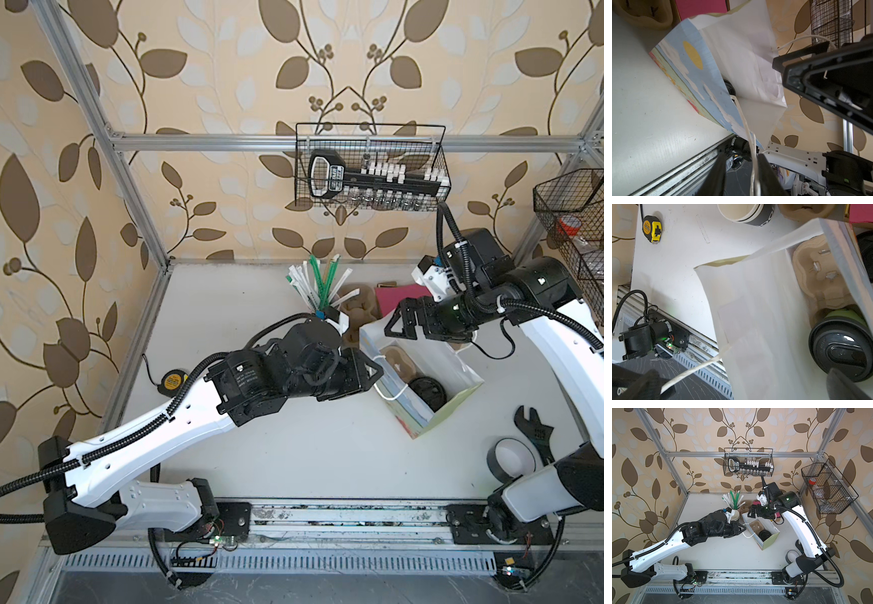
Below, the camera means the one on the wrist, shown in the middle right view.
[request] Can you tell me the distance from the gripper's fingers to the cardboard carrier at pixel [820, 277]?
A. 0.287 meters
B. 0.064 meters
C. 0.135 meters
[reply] A. 0.287 meters
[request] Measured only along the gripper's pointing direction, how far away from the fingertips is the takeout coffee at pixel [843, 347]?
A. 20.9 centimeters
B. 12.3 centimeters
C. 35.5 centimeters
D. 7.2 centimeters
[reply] B. 12.3 centimeters
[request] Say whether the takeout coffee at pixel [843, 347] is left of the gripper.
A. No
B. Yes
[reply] A. No
